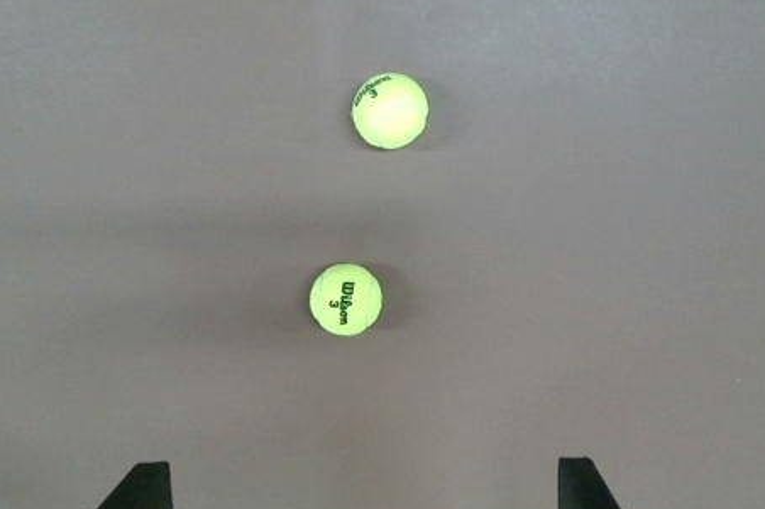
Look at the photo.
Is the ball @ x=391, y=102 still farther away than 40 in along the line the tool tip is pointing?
No
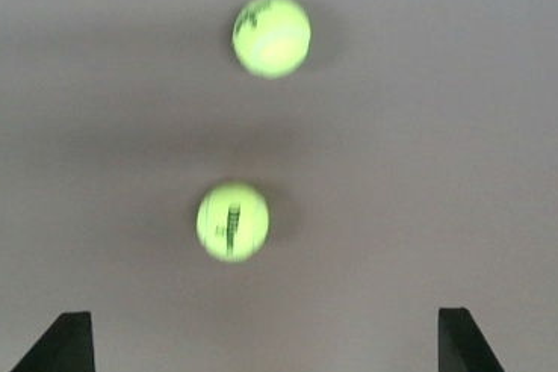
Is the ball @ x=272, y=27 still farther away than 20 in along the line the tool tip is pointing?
No
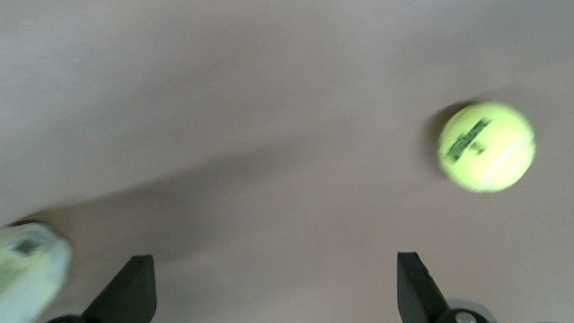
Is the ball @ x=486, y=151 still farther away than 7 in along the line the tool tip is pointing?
No
